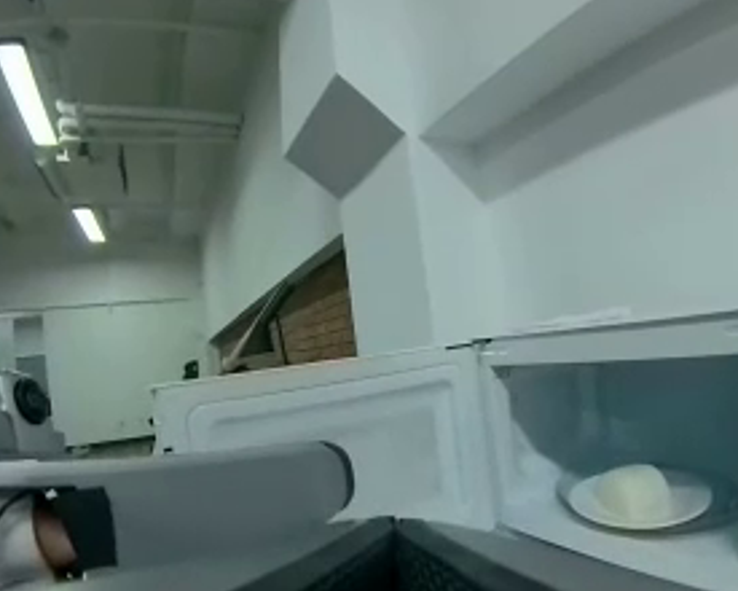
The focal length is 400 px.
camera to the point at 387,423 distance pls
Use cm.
41.8cm
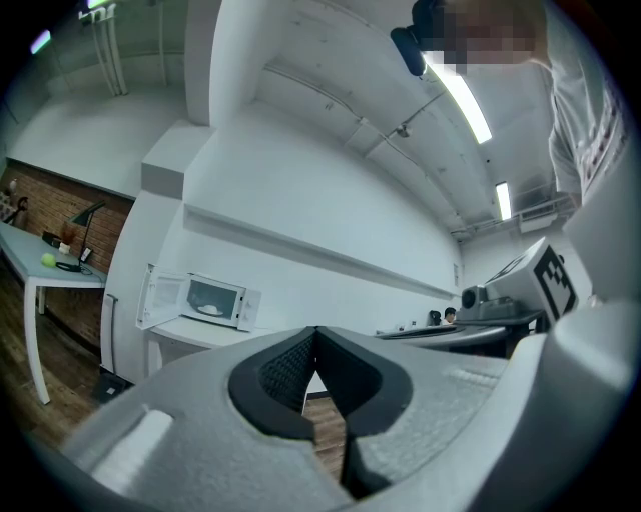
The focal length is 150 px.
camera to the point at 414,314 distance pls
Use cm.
210.0cm
